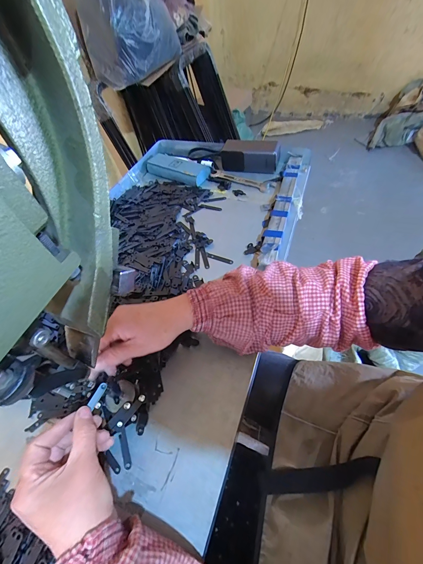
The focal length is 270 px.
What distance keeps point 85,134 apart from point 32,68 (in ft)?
0.132

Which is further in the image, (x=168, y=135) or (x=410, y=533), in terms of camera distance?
(x=168, y=135)

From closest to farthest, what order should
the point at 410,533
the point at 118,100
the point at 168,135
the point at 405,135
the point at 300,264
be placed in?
the point at 410,533
the point at 118,100
the point at 168,135
the point at 300,264
the point at 405,135

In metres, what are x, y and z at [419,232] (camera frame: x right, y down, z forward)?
(1.218, -0.289, 1.558)

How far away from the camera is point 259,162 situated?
0.603 metres

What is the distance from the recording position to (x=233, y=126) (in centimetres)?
161.7

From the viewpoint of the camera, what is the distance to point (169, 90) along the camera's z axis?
1.323 metres

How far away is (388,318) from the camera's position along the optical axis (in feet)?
0.953

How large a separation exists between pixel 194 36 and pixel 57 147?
1.516 meters

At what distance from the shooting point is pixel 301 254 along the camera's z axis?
5.577ft

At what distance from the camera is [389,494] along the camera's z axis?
256 mm

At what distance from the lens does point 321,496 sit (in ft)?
1.325

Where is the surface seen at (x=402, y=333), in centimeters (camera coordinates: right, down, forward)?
(20.5, 5.5, 28.5)

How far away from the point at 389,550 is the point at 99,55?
155.3 cm

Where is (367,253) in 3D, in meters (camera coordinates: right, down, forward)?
(0.983, -0.178, 1.669)

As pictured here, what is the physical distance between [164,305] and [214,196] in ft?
1.155

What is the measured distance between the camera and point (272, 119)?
85.04 inches

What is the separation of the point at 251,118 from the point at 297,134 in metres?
0.507

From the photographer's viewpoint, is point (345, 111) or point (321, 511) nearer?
point (321, 511)

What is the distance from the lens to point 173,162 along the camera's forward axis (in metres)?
0.643

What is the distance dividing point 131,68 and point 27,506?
4.476 feet

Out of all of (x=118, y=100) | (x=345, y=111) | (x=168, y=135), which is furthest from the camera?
(x=345, y=111)

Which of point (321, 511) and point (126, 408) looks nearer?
point (126, 408)
